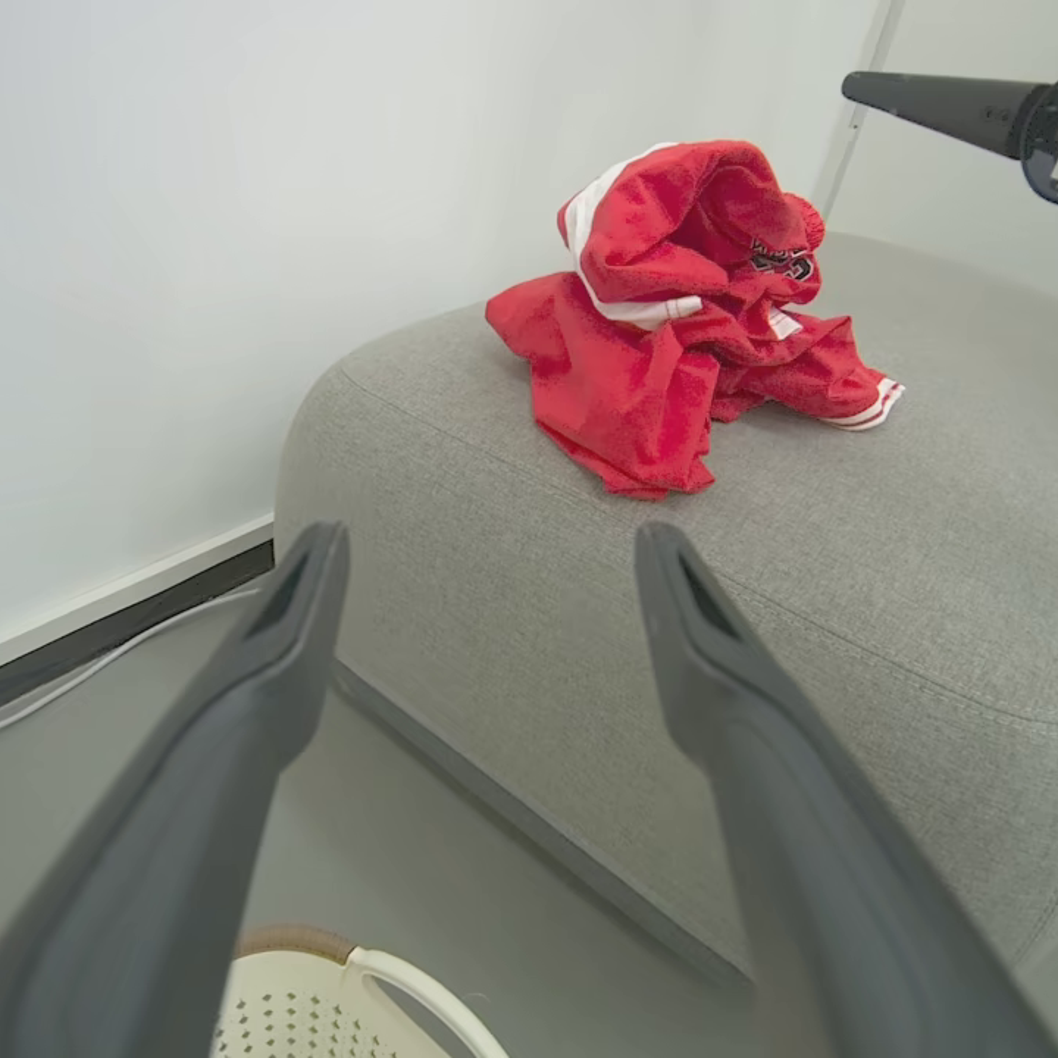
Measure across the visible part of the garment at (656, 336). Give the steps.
Actual span ≈ 17.0 cm
Edge pixels: (532, 396), (816, 261)
Span in the image = √((816 − 532)² + (396 − 261)²) = 314 px
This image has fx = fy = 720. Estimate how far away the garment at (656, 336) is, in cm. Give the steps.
Depth = focal length × actual span ÷ span in the image = 720 × 17.0 ÷ 314 = 39.0 cm
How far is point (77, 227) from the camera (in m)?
0.452
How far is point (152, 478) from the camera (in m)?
0.590
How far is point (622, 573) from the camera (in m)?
0.366
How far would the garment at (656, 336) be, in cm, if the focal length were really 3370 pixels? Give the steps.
Depth = focal length × actual span ÷ span in the image = 3370 × 17.0 ÷ 314 = 182.5 cm
